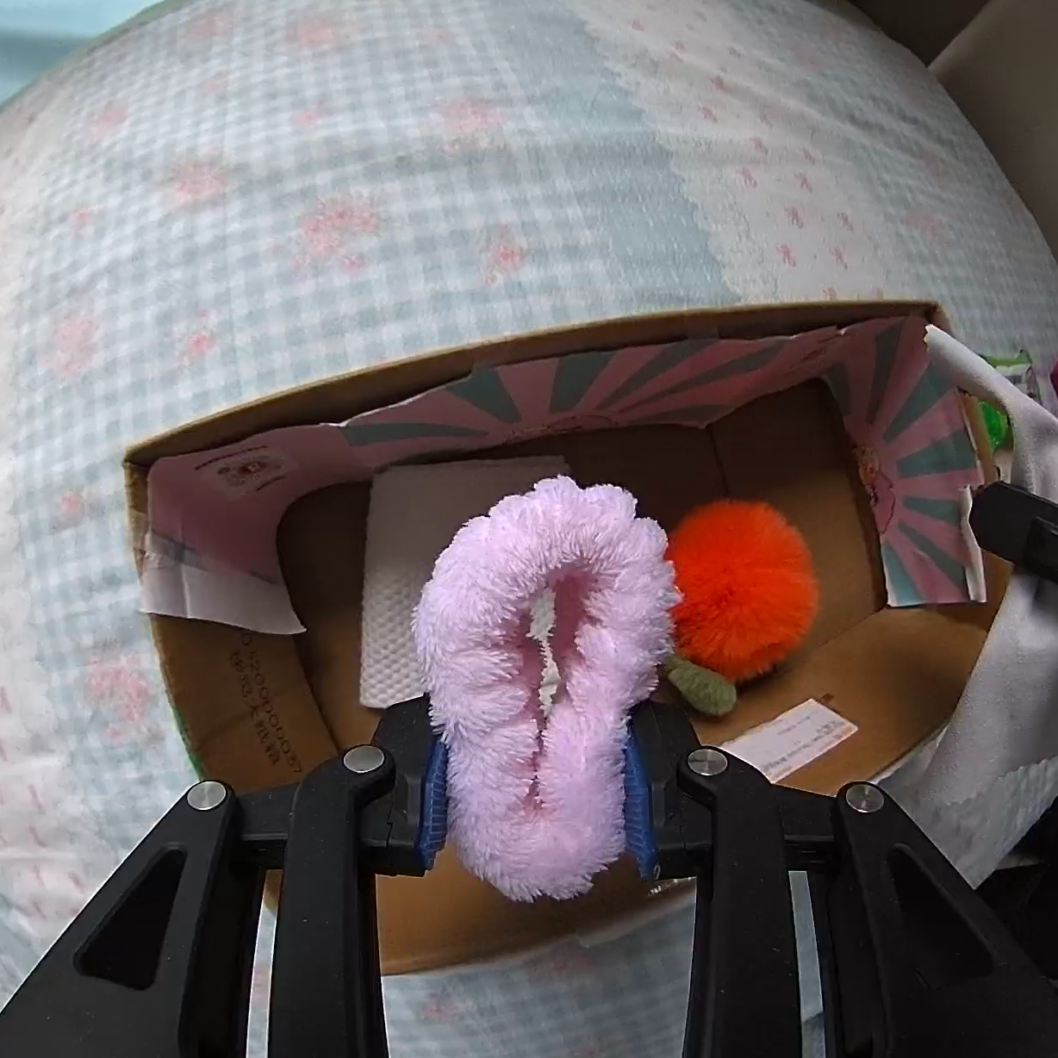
Estimate the camera's range to the white cloth at (419, 507). In centimetres, please. Number only.
Answer: 20.2
Estimate the camera's range to the orange pompom. In centimetres, please. Number only.
Answer: 18.9
Estimate the camera's range to the cardboard box. In centimetres, please. Number only.
Answer: 16.0
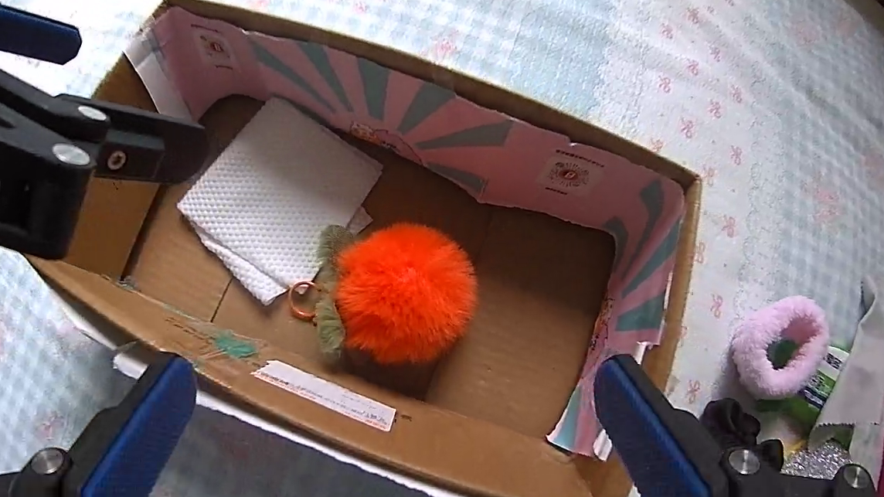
Estimate the camera's range to the orange pom-pom keychain. In centimetres, please. Number only.
Answer: 22.5
Estimate the camera's range to the pink scrunchie. In centimetres, please. Number only.
Answer: 21.2
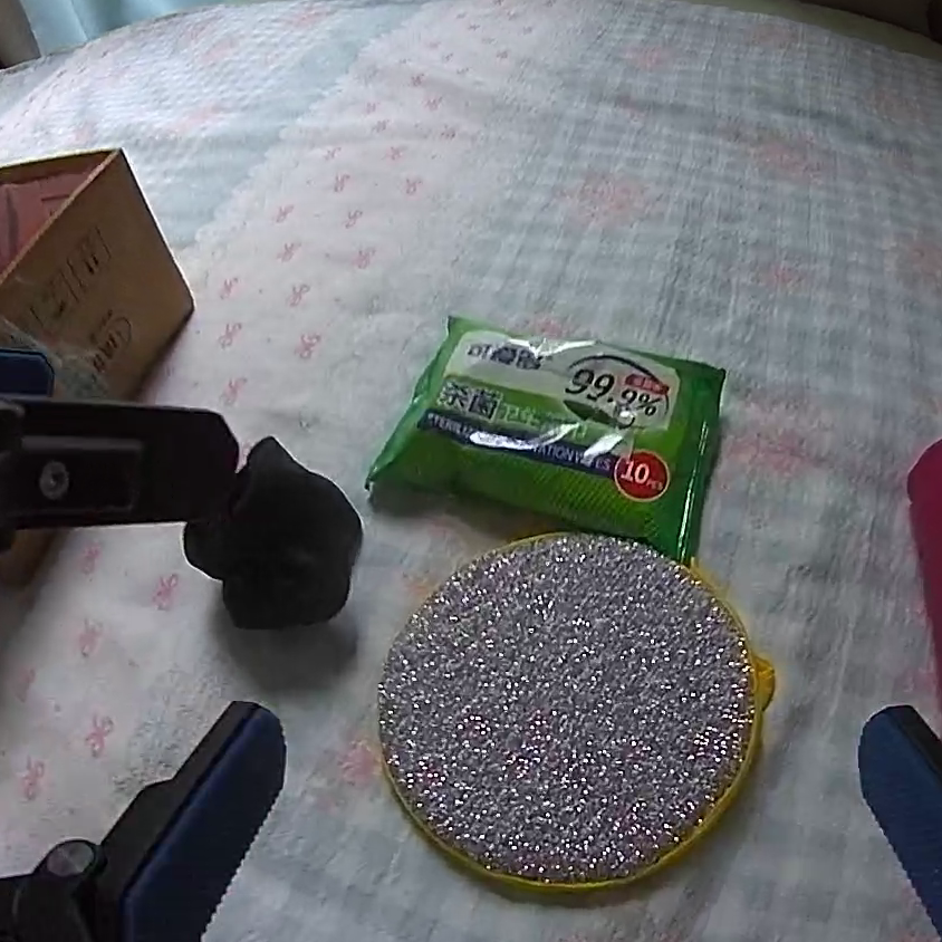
Estimate the camera's range to the green wipes pack. In centimetres, please. Number only.
Answer: 21.9
Estimate the camera's range to the cardboard box. In centimetres, please. Number only.
Answer: 20.6
